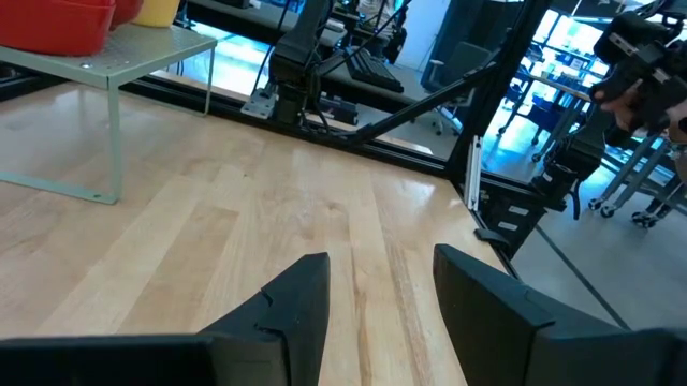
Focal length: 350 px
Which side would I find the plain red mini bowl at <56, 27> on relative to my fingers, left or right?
left
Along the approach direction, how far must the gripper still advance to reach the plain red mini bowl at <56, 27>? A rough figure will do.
approximately 22 cm
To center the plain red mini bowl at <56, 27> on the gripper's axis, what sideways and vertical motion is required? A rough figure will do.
25 cm to the left, 9 cm up
